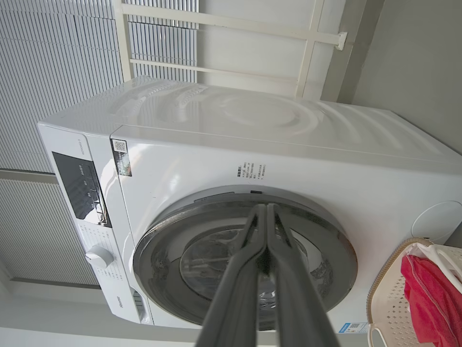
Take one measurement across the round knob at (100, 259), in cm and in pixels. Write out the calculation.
Physical size ~ 5.5 cm
Opposite edges: (90, 248), (107, 266)
Size in pixels = sqrt((107 - 90)**2 + (266 - 248)**2) = 25 px
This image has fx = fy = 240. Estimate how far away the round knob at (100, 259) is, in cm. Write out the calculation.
Depth = focal length * physical size / size in pixels = 240 * 5.5 / 25 = 52.8 cm
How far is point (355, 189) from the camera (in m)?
0.443
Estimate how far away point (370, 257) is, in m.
0.543
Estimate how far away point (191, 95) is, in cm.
61.7
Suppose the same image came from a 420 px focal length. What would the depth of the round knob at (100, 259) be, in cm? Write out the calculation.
Depth = focal length * physical size / size in pixels = 420 * 5.5 / 25 = 92.4 cm
